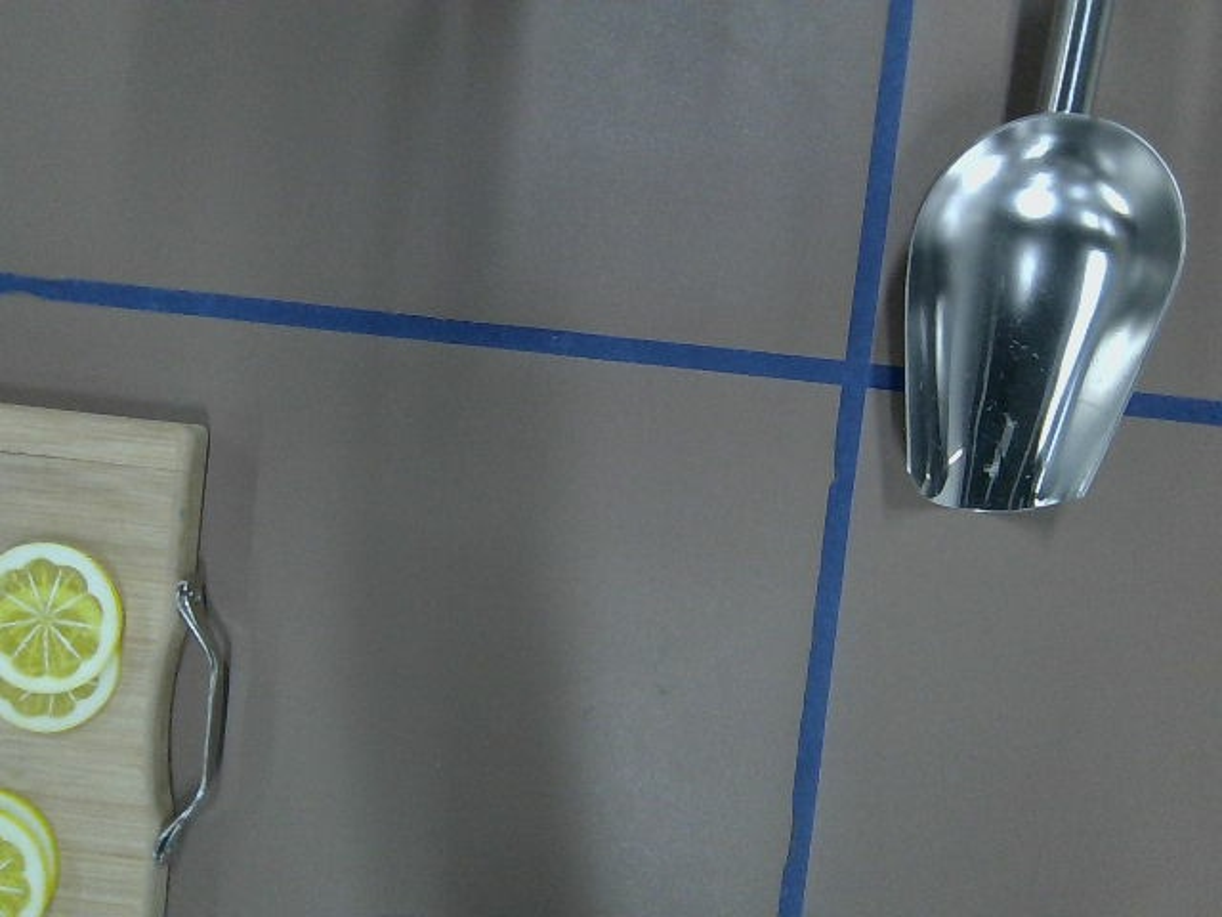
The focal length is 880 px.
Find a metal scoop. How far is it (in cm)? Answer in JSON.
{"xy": [1032, 308], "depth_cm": 31.7}
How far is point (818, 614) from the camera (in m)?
0.355
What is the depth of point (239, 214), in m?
0.355
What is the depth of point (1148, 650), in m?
0.351
